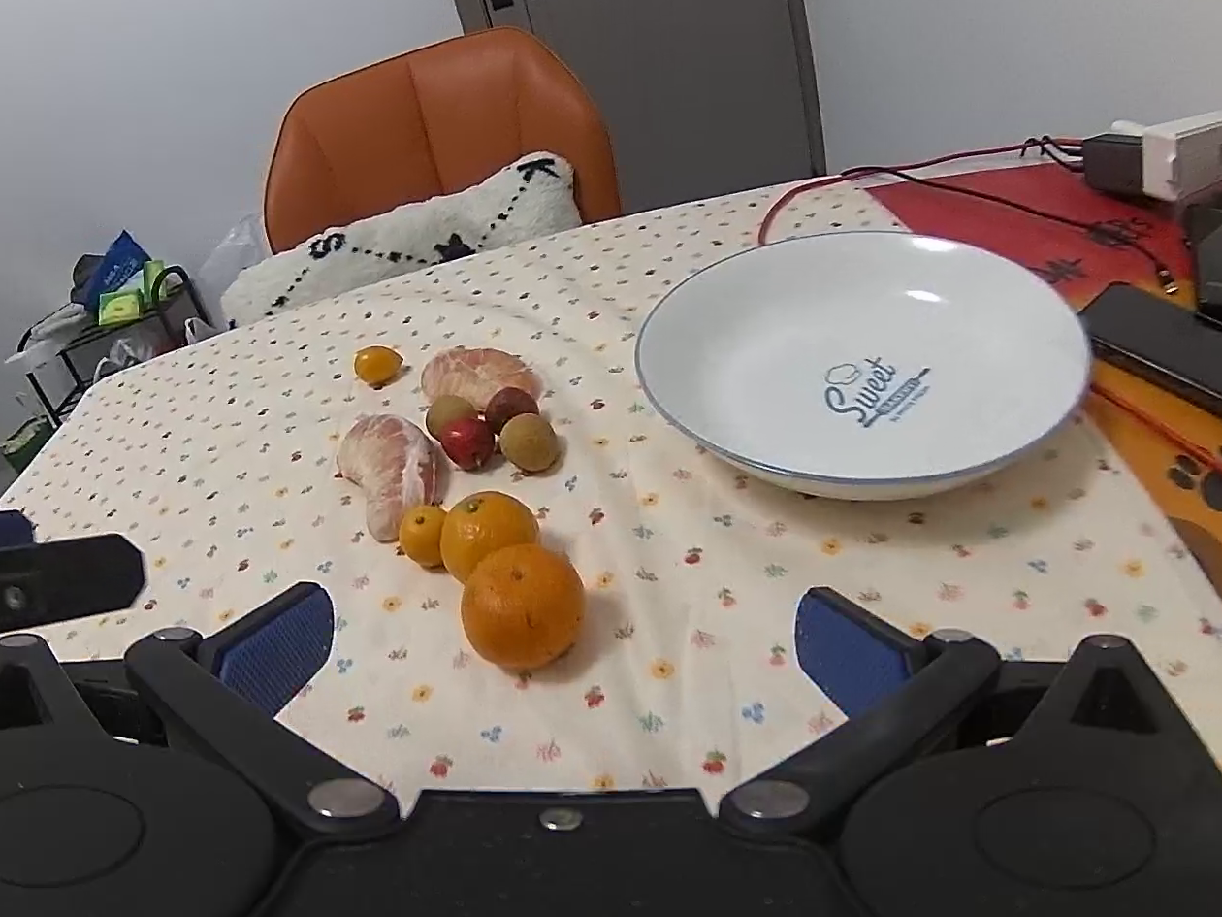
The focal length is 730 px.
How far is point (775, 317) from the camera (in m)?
0.369
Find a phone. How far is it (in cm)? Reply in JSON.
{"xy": [1162, 331], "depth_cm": 28.0}
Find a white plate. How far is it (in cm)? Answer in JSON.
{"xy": [855, 366], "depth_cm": 33.1}
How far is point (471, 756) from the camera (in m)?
0.218
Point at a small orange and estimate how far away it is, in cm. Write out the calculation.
Pixel: (521, 610)
Endpoints: (496, 665), (548, 550)
Size in pixels = √((548 − 496)² + (665 − 550)²) = 126 px
Physical size ≈ 4.3 cm
Distance = focal length × physical size ÷ size in pixels = 730 × 4.3 ÷ 126 = 24.9 cm
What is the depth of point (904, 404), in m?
0.300
